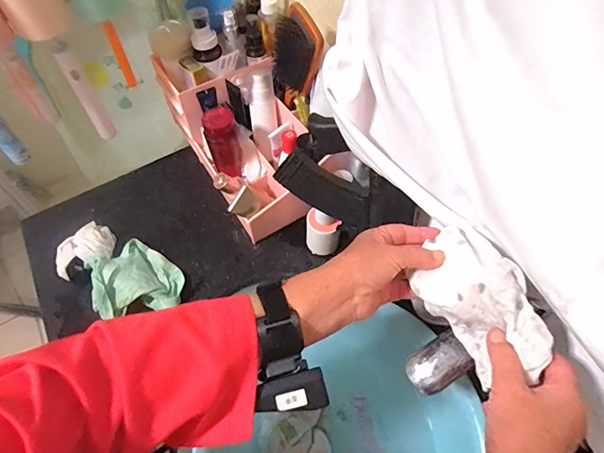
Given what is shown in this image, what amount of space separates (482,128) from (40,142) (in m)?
1.610

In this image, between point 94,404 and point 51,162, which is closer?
point 94,404

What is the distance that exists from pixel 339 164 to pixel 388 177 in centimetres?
17.5

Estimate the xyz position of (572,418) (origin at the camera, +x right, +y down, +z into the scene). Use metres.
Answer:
(0.195, 0.138, 0.311)

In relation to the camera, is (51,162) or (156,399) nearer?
(156,399)

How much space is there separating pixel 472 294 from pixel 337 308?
0.117m

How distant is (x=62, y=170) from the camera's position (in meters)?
1.638

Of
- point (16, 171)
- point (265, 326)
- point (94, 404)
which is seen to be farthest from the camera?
point (16, 171)

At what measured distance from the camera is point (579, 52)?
0.856ft

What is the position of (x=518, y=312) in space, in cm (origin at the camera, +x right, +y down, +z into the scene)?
(18.4, 7.2, 35.7)

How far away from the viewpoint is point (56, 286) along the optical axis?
1.969 ft

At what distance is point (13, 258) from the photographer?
149.2 centimetres

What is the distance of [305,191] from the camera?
514 millimetres

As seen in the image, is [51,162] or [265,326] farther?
[51,162]

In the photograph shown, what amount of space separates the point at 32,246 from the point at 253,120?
16.26 inches

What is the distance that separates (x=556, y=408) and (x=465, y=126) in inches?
8.88

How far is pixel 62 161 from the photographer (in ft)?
5.217

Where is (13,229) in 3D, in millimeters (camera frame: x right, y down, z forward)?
(-1172, 11, 1531)

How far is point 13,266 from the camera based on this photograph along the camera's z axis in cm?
147.9

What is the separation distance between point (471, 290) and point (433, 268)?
0.041m

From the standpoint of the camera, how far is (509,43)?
28.3 centimetres

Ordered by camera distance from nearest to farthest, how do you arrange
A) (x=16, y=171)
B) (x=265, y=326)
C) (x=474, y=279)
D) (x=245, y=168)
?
(x=265, y=326) < (x=474, y=279) < (x=245, y=168) < (x=16, y=171)

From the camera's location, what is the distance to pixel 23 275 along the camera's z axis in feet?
4.872
